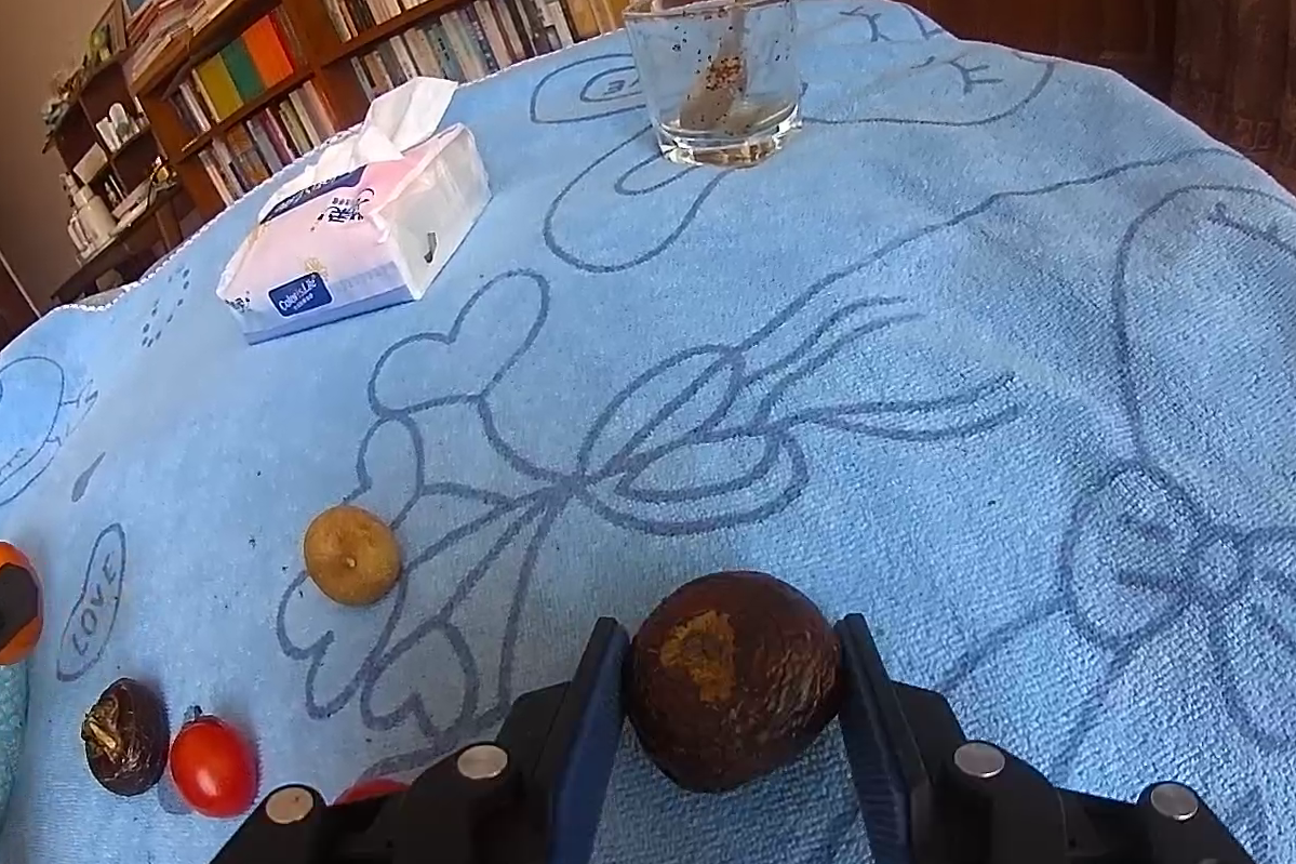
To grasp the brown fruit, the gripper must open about 38 mm.
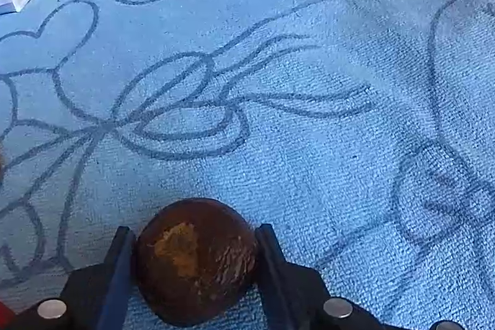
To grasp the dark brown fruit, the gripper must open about 38 mm.
